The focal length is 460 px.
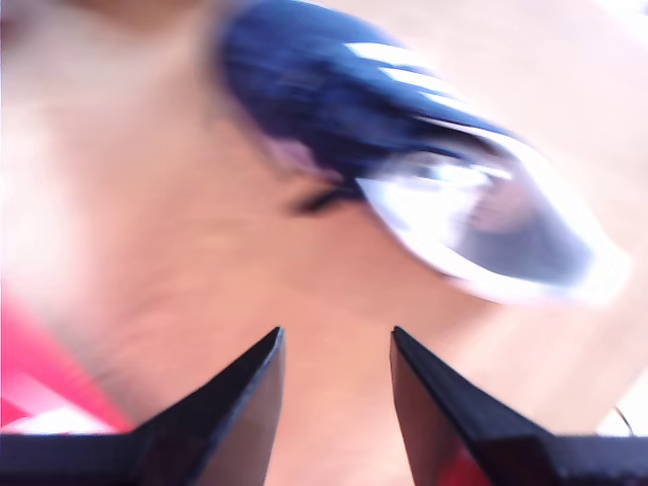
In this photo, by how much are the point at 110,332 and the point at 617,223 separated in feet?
1.137

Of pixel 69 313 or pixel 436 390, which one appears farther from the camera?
pixel 69 313

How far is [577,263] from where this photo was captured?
0.285 metres

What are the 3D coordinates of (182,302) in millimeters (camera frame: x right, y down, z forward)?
(-101, 40, 315)

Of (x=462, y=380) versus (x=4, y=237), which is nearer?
(x=462, y=380)

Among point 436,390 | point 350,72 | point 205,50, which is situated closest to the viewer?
point 436,390

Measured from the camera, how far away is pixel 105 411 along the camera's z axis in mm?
312

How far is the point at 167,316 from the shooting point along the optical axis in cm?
31.5

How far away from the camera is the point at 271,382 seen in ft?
0.361

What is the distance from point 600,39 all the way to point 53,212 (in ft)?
1.260

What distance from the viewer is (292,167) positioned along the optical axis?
311 mm

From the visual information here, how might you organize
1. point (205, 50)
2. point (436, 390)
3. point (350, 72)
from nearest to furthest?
1. point (436, 390)
2. point (350, 72)
3. point (205, 50)

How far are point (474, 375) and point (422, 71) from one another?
0.205 metres

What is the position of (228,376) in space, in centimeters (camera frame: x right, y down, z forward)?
(-2.2, 2.9, 10.0)

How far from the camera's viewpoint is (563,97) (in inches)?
11.98

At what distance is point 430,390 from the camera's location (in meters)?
0.094

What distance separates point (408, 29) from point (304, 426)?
0.905 feet

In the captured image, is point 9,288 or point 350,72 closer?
point 350,72

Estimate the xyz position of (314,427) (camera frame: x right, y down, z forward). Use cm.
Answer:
(-1.1, 12.6, 31.4)

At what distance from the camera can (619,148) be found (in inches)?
11.94

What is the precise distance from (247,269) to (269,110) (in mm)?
106

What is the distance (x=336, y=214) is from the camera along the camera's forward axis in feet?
1.019

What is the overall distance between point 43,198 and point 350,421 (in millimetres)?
260
